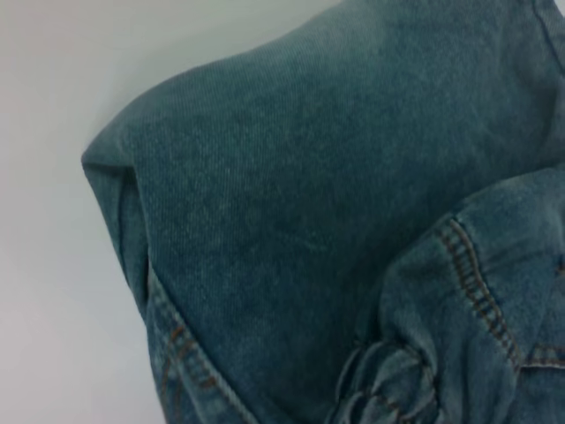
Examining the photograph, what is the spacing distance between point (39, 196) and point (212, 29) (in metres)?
0.10

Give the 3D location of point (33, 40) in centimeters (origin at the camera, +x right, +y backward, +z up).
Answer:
(-10.1, -21.4, 6.9)

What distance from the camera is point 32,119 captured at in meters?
0.21

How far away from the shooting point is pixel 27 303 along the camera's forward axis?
0.20 m

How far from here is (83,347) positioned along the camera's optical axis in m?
0.20

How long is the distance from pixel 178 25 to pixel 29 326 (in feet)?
0.44

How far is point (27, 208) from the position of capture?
0.668 feet

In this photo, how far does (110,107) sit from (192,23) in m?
0.05

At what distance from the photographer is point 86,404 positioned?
0.20 meters

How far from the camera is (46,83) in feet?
0.70

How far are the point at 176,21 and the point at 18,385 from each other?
0.513ft

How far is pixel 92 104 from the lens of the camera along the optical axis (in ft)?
0.71

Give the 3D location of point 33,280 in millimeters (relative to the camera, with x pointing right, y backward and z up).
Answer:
(-94, -200, -25)

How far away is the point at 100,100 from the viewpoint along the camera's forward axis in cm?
21.9
